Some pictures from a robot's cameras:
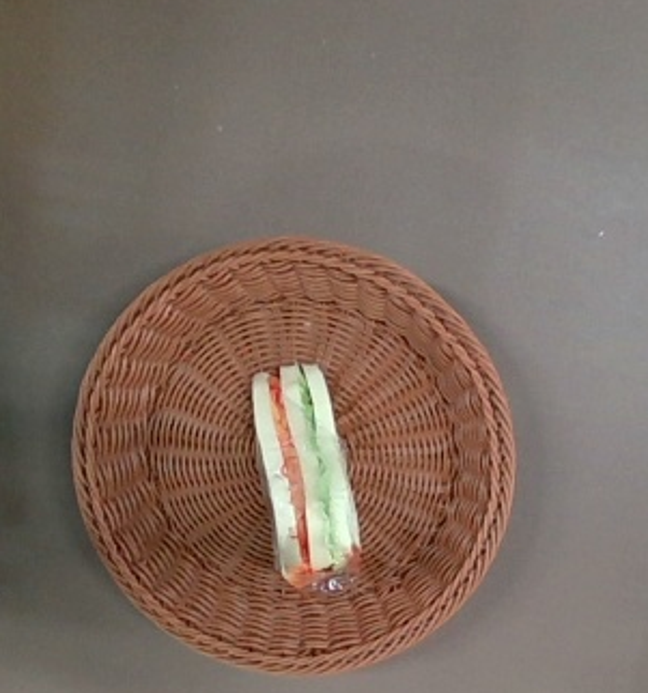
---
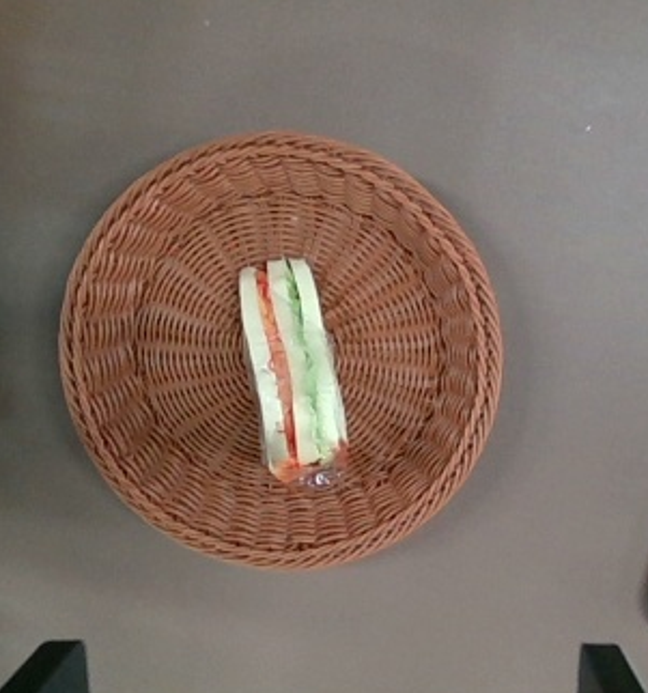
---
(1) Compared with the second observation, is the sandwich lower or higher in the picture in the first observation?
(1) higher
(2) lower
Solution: 2
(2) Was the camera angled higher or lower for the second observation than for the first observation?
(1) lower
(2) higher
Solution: 1
